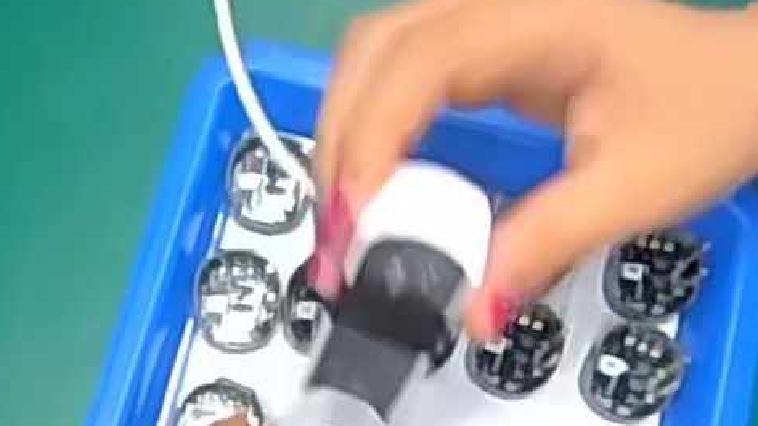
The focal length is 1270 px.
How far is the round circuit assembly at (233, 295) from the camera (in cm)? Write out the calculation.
Edge pixels: (237, 249), (237, 353)
Physical size ≈ 3.0 cm
Apparent size = 353 − 249 = 104 px
Depth = focal length × physical size / apparent size = 1270 × 3.0 / 104 = 36.6 cm
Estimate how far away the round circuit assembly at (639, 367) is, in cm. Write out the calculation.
Edge pixels: (580, 373), (685, 372)
Physical size ≈ 3.0 cm
Apparent size = √((685 − 580)² + (373 − 372)²) = 105 px
Depth = focal length × physical size / apparent size = 1270 × 3.0 / 105 = 36.3 cm
